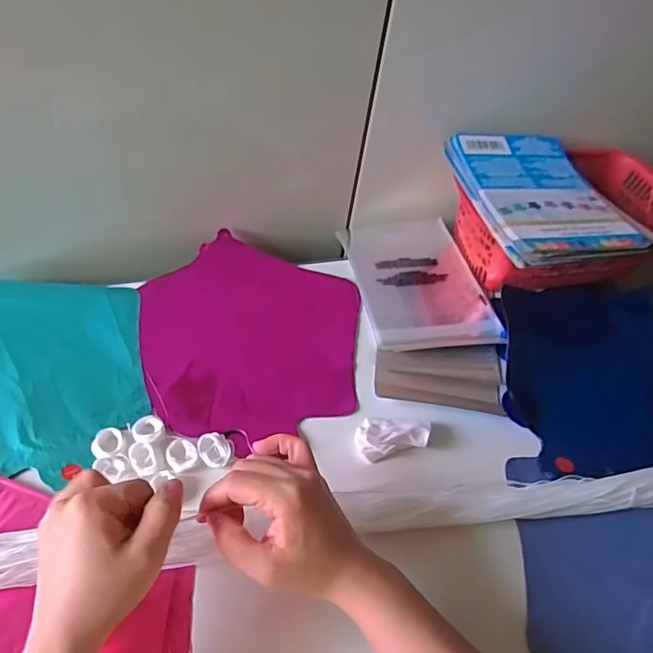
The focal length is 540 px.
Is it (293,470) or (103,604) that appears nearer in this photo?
(103,604)

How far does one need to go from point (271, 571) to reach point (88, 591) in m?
0.10

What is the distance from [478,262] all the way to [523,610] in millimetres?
355

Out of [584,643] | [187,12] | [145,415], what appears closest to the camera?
[584,643]

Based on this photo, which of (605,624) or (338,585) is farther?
(605,624)

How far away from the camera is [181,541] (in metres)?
0.35

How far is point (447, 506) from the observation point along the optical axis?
400mm

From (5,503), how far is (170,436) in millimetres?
134

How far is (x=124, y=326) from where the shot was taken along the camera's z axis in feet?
1.65

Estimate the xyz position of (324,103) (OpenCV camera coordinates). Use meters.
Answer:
(-0.010, -0.246, 0.713)

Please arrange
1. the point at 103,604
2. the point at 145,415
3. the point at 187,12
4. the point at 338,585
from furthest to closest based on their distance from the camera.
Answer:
the point at 187,12
the point at 145,415
the point at 338,585
the point at 103,604

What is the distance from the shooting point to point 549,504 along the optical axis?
413 millimetres

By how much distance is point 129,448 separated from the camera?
40.6 cm

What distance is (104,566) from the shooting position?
24.6cm

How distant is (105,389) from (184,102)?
0.41 m

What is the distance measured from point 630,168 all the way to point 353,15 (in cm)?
34.5

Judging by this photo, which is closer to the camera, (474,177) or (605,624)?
(605,624)

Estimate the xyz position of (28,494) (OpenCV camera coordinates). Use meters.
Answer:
(-0.231, 0.130, 0.373)

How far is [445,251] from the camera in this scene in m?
0.68

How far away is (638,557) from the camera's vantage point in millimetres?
412

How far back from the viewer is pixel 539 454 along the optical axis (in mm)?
470

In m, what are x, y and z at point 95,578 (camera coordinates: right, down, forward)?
(-0.120, 0.130, 0.243)

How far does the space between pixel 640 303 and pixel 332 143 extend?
392 millimetres
